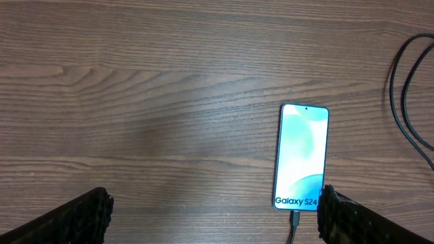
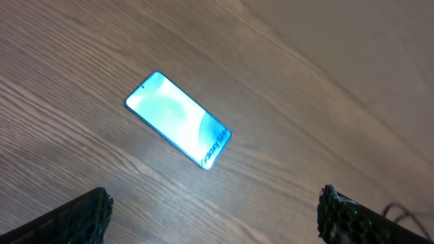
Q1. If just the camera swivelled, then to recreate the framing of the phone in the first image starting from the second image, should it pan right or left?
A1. left

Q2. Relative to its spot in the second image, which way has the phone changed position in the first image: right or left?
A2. right

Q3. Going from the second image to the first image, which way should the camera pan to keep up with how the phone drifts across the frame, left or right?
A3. right

